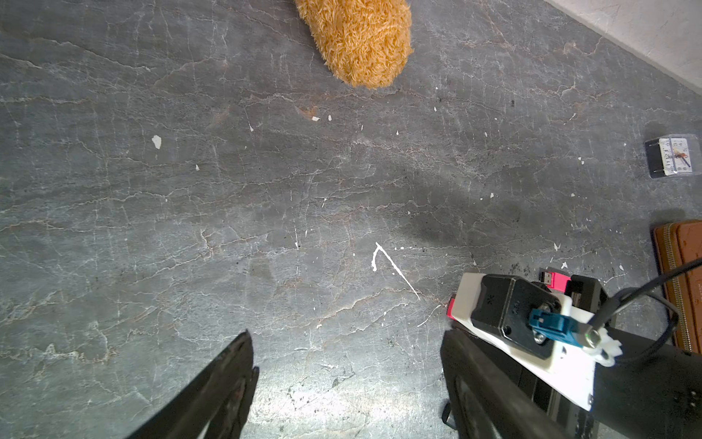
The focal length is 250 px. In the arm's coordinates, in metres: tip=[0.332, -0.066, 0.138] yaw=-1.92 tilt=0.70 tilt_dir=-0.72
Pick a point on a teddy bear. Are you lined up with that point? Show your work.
Teddy bear: pixel (357, 41)
Where the gripper would land if it went straight down: (307, 298)
Offset right in the image ~ 0.020 m
Offset up in the image ~ 0.176 m
Image right, in the arm's axes = (cos(yaw), sin(yaw)) = (cos(-1.92), sin(-1.92)) = (-0.342, -0.940)
Image up, in the arm's axes = (-sin(yaw), cos(yaw)) = (0.940, -0.342)
Move = offset right * image right + offset up * image up = 0.020 * (-0.342, -0.940) + 0.176 * (0.940, -0.342) = (0.159, -0.079) m
New position = tip + move = (0.332, -0.066) + (0.159, -0.079) = (0.491, -0.145) m
Distance to move = sqrt(0.159**2 + (-0.079)**2) = 0.178 m
Lined up (within 0.02 m)? 0.178 >= 0.02, so no
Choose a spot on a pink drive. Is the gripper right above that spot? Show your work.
Pink drive: pixel (557, 280)
Where the gripper would land if it went straight down: (307, 298)
Offset right in the image ~ 0.290 m
Offset up in the image ~ 0.007 m
Image right, in the arm's axes = (cos(yaw), sin(yaw)) = (cos(-1.92), sin(-1.92)) = (-0.342, -0.940)
Image up, in the arm's axes = (-sin(yaw), cos(yaw)) = (0.940, -0.342)
Move = offset right * image right + offset up * image up = 0.290 * (-0.342, -0.940) + 0.007 * (0.940, -0.342) = (-0.093, -0.275) m
New position = tip + move = (0.332, -0.066) + (-0.093, -0.275) = (0.239, -0.341) m
Distance to move = sqrt((-0.093)**2 + (-0.275)**2) = 0.290 m
Lined up (within 0.02 m)? 0.290 >= 0.02, so no
